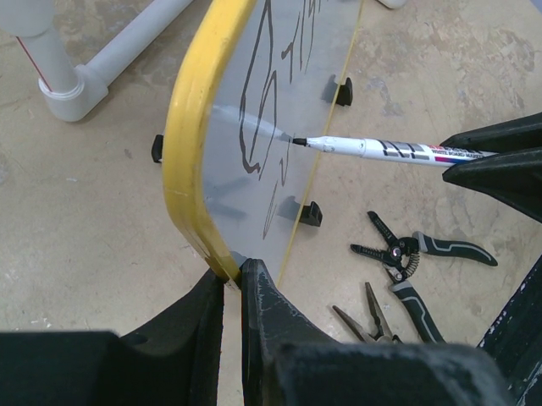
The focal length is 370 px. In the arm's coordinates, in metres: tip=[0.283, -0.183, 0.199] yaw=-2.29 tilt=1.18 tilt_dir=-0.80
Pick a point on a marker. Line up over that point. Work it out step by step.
Marker: at (409, 152)
Going straight down, the gripper lands at: (204, 299)
Error right in the picture ≈ 0.083 m
Error up in the picture ≈ 0.059 m
Picture right, in the arm's axes = (cos(yaw), sin(yaw)) = (cos(-2.29), sin(-2.29)) = (-0.659, -0.752)
Picture up, in the arm's axes = (-sin(yaw), cos(yaw)) = (0.752, -0.659)
Move = error right × picture right + error up × picture up = 0.083 × (-0.659, -0.752) + 0.059 × (0.752, -0.659) = (-0.010, -0.101) m
Goal = tip + move = (0.283, -0.183) + (-0.010, -0.101) = (0.273, -0.284) m
Distance to move = √((-0.010)² + (-0.101)²) = 0.101 m
Lined up before the move (within 0.02 m)? 0.101 ≥ 0.02, so no
